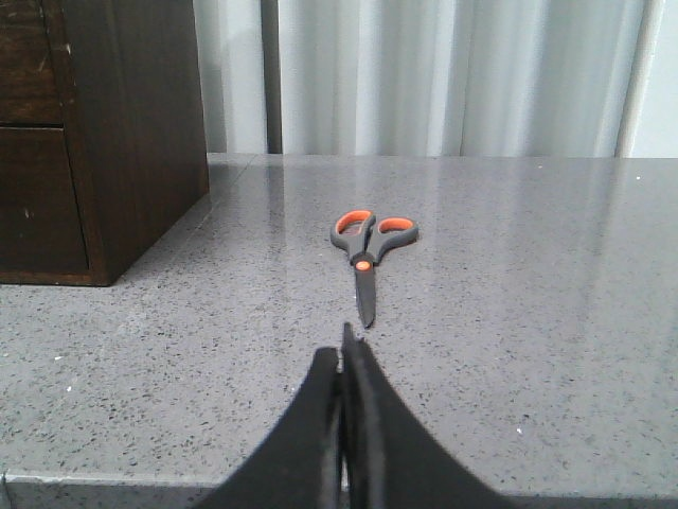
The distance separating the scissors @ (368, 250) from the fingertips is 31.5cm.
